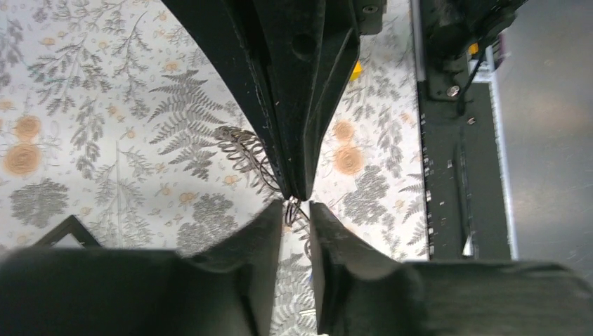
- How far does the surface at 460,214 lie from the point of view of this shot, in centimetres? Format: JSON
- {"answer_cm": 42.2}
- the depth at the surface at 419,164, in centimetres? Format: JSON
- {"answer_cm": 43.2}
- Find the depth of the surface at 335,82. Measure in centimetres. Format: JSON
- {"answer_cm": 14.0}
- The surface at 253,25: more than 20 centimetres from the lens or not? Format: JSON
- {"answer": false}
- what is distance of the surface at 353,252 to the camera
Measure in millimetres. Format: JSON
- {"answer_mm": 87}
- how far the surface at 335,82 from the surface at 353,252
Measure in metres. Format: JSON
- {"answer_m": 0.083}
